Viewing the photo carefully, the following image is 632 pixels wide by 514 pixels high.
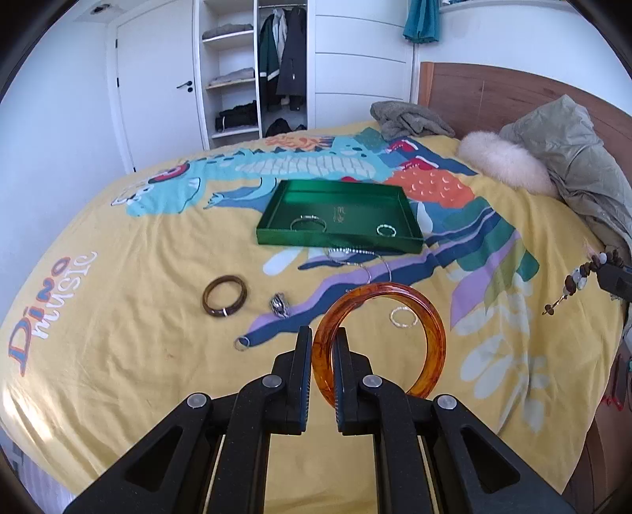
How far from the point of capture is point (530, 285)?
0.31 m

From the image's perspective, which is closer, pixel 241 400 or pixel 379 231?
pixel 241 400

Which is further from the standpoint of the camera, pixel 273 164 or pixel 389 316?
pixel 273 164

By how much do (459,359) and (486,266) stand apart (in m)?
0.21

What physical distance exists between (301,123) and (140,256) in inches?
65.84

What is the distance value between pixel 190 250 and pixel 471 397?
1.709 ft

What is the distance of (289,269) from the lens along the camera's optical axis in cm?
39.1

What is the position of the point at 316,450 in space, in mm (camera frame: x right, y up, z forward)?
(-5, -187, 202)

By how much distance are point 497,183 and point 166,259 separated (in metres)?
0.77

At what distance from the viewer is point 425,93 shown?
110.4 cm

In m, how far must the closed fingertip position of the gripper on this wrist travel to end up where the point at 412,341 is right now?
0.21

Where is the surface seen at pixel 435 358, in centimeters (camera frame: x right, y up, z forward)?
(6.4, -5.0, 11.9)

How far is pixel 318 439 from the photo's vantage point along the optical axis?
212 millimetres

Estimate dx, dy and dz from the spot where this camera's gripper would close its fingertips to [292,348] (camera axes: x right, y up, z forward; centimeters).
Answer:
(-3.7, -6.4, 16.4)

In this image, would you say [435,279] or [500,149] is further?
[500,149]

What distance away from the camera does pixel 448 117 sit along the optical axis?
99.1 cm

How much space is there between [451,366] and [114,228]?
83.9 cm

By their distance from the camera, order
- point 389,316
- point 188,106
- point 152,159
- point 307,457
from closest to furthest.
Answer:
point 307,457 < point 389,316 < point 188,106 < point 152,159

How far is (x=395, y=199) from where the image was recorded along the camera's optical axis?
568 mm

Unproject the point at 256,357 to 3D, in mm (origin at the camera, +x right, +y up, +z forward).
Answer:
(-82, -110, 285)

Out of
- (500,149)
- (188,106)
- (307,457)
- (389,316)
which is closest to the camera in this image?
(307,457)

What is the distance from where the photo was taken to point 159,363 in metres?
0.26

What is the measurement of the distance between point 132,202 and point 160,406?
2.359ft

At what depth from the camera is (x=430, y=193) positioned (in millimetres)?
553

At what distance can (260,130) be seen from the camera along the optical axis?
1.47m

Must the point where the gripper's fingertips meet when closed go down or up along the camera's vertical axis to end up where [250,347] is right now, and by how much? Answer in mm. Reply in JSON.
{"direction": "down", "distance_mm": 66}

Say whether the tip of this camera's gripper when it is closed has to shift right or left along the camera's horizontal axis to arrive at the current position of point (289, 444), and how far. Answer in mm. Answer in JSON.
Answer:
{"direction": "left", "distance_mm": 33}
